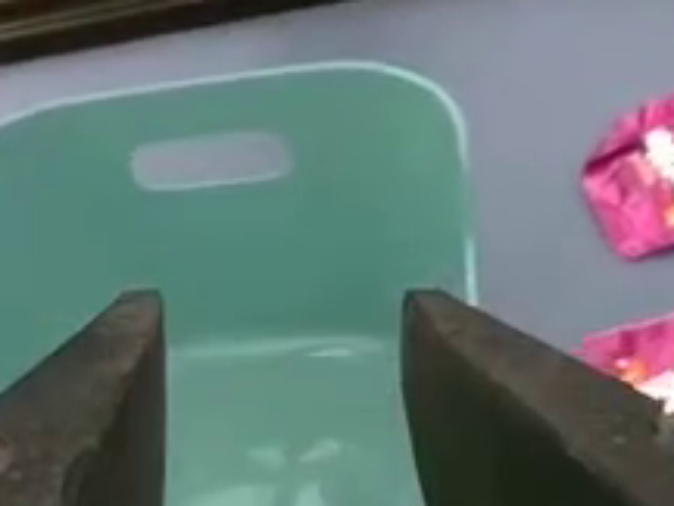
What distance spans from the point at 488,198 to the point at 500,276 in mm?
48

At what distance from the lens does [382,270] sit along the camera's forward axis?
369 mm

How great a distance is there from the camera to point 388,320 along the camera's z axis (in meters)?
0.383

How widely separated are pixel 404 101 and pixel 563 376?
0.238m

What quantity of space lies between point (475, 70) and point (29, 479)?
47.1cm

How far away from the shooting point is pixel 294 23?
0.588 metres

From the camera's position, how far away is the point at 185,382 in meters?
0.397

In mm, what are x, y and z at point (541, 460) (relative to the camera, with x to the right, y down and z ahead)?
(15, 15, 80)

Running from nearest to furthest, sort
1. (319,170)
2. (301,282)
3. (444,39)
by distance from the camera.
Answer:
(319,170) → (301,282) → (444,39)

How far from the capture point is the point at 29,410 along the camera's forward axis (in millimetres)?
76

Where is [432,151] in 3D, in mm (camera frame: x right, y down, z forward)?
(28, -32, 317)

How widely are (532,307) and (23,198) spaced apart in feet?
0.641

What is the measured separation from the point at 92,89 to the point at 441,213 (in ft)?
1.066

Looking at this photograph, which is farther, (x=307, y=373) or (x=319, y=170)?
(x=307, y=373)

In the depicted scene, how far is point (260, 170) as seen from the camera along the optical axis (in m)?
0.364

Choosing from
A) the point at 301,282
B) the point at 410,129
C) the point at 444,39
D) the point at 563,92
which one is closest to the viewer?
the point at 410,129

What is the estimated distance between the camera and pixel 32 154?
354 millimetres

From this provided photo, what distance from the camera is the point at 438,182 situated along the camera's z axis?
323 millimetres

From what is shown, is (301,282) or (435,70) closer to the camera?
(301,282)

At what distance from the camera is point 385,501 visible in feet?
1.139

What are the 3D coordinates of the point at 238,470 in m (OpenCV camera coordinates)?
(-0.036, 0.077, 0.366)

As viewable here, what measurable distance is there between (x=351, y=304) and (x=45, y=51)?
1.122ft
